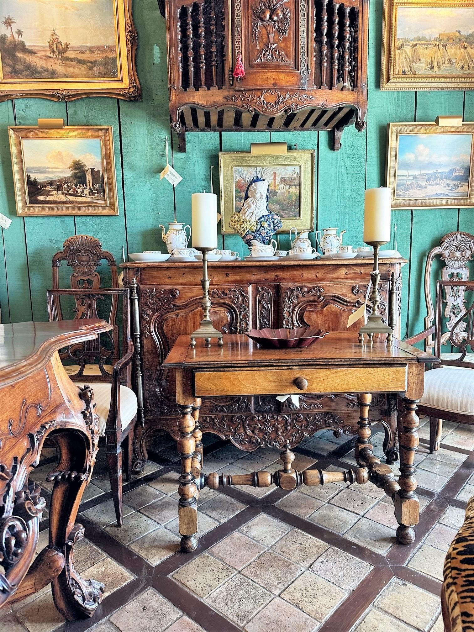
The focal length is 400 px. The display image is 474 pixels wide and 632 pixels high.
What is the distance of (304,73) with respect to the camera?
2354mm

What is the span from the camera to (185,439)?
1.78 meters

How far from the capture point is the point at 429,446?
2.65 meters

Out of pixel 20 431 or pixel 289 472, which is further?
pixel 289 472

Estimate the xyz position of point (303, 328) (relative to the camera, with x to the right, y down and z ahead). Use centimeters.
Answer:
(36, 7, 218)

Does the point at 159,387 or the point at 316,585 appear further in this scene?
the point at 159,387

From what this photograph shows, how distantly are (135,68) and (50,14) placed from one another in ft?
2.14

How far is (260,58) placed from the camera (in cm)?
231

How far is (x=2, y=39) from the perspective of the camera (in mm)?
2771

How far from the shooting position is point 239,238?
3.07 meters

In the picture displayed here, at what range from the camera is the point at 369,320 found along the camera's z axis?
6.30 feet

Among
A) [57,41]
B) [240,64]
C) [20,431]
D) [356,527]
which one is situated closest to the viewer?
[20,431]

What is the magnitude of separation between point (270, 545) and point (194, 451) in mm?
595

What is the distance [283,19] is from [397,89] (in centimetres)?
117

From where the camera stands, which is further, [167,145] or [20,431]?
[167,145]

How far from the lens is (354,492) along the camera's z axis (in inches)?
87.4

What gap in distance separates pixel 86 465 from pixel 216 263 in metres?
1.38

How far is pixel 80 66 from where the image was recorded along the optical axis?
283cm

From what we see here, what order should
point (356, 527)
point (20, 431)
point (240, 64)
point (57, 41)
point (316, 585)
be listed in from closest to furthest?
point (20, 431) < point (316, 585) < point (356, 527) < point (240, 64) < point (57, 41)

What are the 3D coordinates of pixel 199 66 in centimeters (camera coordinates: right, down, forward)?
(-22, -149, 242)

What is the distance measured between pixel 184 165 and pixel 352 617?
2799 millimetres

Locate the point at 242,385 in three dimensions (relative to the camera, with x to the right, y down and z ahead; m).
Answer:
(0.02, 0.29, 1.68)

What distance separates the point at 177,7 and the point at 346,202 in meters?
1.67
